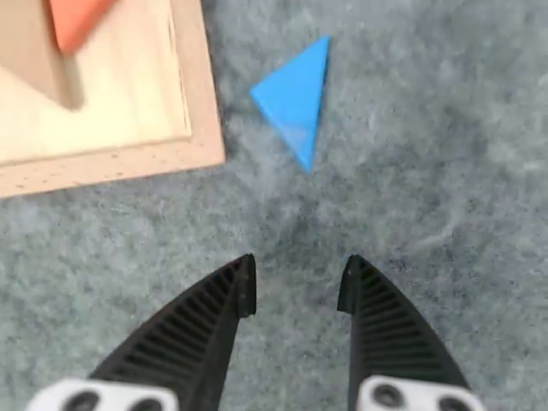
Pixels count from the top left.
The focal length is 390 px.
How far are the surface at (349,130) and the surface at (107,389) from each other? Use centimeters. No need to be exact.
11 centimeters
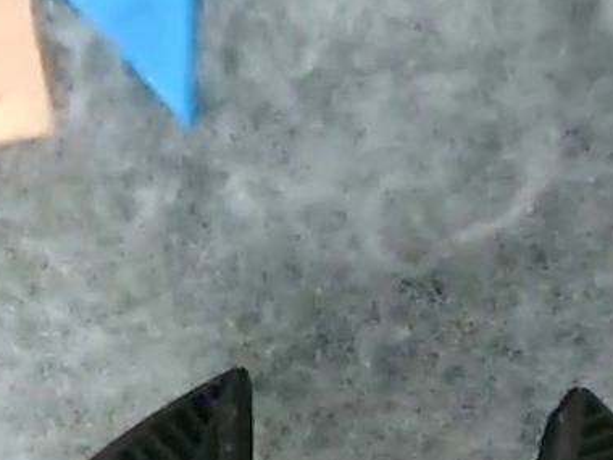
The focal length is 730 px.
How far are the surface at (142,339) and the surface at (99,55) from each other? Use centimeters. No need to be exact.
5 centimeters
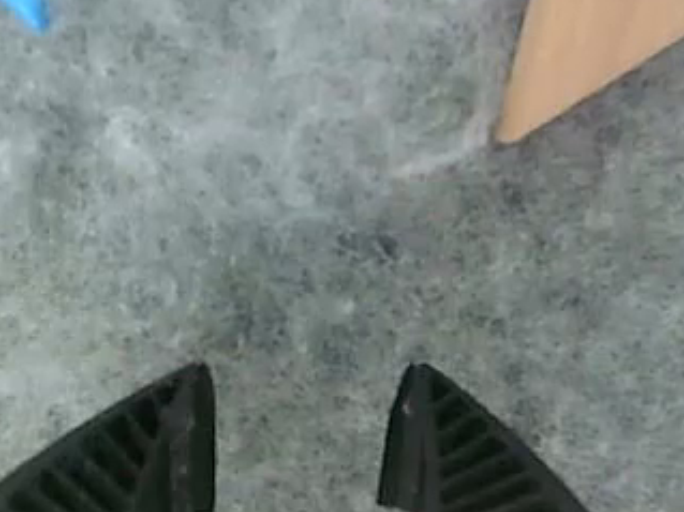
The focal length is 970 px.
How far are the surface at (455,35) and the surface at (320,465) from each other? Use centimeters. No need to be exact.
6 centimeters
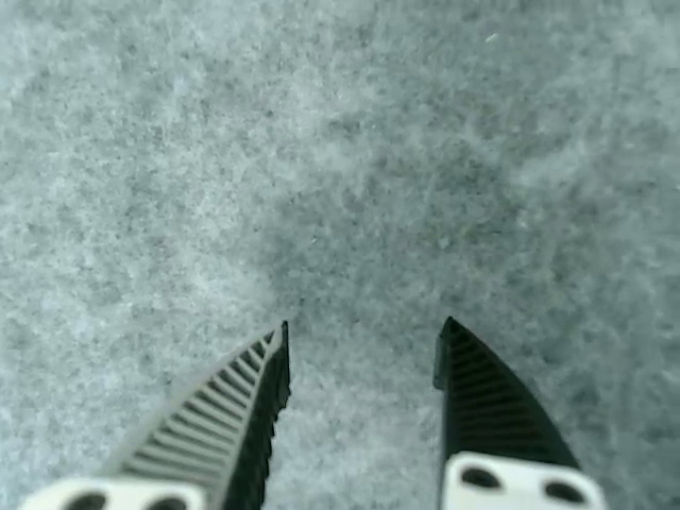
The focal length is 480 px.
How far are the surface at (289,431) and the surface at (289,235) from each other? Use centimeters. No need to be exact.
6 centimeters
